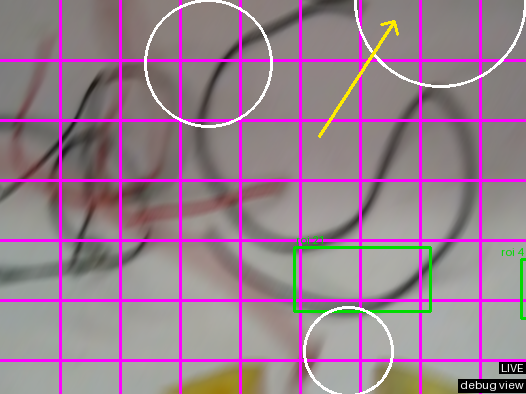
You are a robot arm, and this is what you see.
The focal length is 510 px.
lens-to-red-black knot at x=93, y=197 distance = 0.348 m
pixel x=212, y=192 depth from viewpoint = 0.293 m
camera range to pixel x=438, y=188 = 0.222 m
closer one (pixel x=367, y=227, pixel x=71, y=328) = pixel x=367, y=227
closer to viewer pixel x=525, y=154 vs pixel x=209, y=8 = pixel x=525, y=154
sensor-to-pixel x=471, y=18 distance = 0.221 m
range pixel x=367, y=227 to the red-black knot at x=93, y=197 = 0.194 m
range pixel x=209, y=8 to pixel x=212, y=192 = 0.110 m
